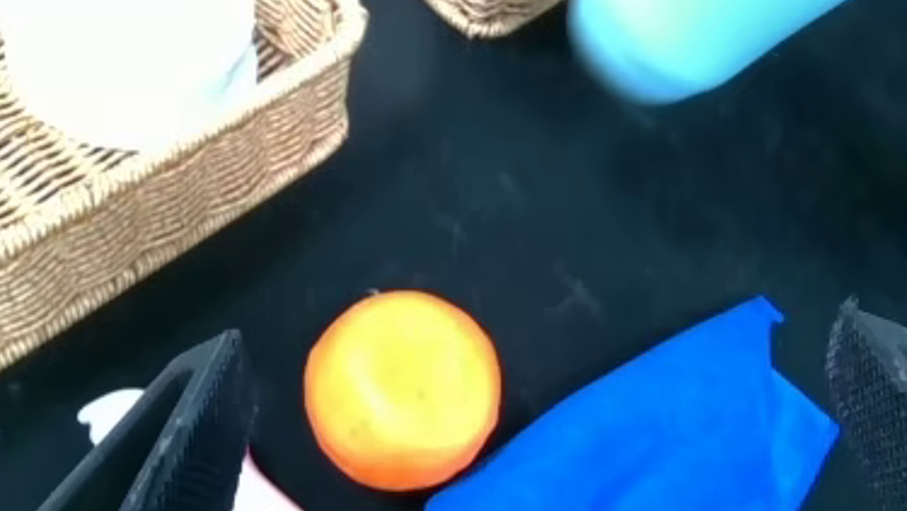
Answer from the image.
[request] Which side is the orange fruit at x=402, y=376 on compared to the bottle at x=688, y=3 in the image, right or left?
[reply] left
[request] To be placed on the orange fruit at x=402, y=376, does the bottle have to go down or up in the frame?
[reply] down
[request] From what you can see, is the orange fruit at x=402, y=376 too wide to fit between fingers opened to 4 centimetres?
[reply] yep
